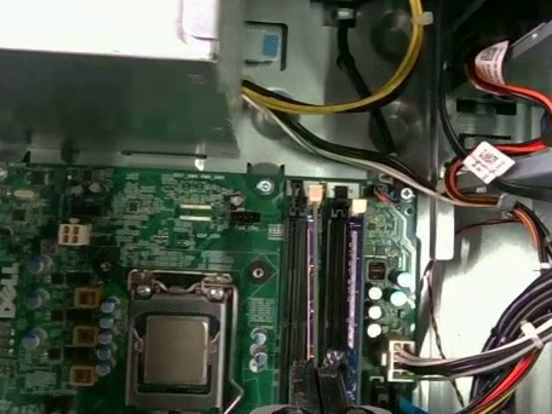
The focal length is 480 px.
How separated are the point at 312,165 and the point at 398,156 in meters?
0.047

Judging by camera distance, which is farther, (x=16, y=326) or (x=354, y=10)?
(x=354, y=10)

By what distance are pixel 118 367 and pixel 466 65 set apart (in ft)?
0.710

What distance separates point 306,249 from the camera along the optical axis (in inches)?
9.36

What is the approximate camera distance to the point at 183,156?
247 mm

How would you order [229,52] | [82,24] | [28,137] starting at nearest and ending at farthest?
[82,24], [229,52], [28,137]

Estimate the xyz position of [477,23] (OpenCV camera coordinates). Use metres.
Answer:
(0.096, -0.087, 0.223)

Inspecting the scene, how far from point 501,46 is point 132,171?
0.177m

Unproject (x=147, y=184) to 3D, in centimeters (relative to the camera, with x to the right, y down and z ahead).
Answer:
(-6.4, -1.1, 24.1)

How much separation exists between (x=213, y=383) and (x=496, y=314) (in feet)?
0.507

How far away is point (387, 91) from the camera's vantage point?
20.1 centimetres

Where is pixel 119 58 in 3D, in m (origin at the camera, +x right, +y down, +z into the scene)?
(-0.034, -0.032, 0.104)

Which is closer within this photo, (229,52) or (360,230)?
(229,52)

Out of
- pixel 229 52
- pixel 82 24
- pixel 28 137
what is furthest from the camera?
pixel 28 137

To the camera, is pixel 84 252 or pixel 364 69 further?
pixel 364 69

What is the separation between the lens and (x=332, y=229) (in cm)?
23.6

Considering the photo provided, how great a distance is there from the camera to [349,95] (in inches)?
10.13

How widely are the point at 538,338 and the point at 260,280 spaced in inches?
4.90

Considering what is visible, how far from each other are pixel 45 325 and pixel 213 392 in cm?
8.8

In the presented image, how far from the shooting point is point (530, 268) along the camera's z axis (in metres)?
0.261

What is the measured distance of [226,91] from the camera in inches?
5.35

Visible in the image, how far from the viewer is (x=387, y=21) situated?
10.23 inches

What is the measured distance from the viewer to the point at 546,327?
7.51 inches
